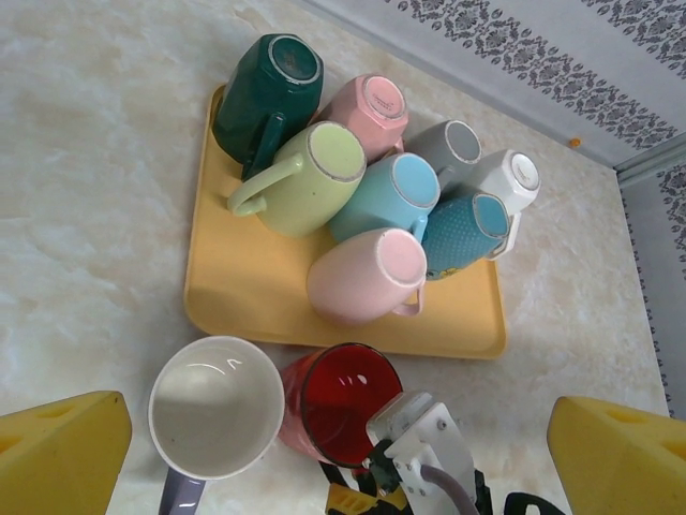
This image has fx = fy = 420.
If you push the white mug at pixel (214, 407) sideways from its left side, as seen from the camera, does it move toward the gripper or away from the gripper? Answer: toward the gripper
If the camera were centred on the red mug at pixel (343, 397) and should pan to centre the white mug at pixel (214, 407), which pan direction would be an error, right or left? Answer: right
